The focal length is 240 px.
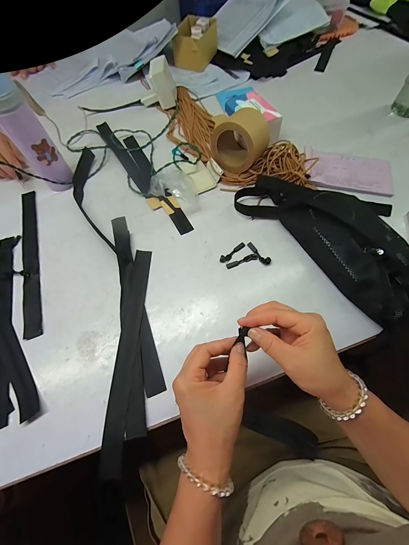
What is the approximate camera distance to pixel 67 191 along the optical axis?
1.797 feet

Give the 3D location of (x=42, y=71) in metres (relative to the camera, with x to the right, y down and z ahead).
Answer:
(-0.534, -0.663, 0.789)

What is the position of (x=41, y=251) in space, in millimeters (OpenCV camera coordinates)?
(-330, -42, 485)

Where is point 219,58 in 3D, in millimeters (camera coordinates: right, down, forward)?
(50, -699, 781)

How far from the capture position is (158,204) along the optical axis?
522 millimetres

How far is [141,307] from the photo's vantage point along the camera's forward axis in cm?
42.3

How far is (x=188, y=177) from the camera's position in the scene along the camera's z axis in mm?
515

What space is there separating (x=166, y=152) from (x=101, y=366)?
0.505 m

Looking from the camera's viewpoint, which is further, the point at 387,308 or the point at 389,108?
the point at 389,108

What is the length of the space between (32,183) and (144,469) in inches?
25.48

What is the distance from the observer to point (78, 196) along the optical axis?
52.1 centimetres

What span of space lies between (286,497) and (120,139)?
2.552 feet

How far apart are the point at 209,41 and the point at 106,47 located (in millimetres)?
378

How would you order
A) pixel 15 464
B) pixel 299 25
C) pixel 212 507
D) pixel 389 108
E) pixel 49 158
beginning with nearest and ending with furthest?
pixel 212 507 < pixel 15 464 < pixel 49 158 < pixel 389 108 < pixel 299 25

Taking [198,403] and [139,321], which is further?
[139,321]

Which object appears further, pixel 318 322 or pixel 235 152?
pixel 235 152

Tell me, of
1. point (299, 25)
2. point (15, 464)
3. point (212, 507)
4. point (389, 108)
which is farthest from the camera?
point (299, 25)

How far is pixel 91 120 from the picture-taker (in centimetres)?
65.1

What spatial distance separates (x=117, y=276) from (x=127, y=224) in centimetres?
12.3

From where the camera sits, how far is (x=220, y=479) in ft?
0.756

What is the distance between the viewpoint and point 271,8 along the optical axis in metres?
0.702

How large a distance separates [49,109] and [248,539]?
1022 mm

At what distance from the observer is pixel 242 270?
449 millimetres
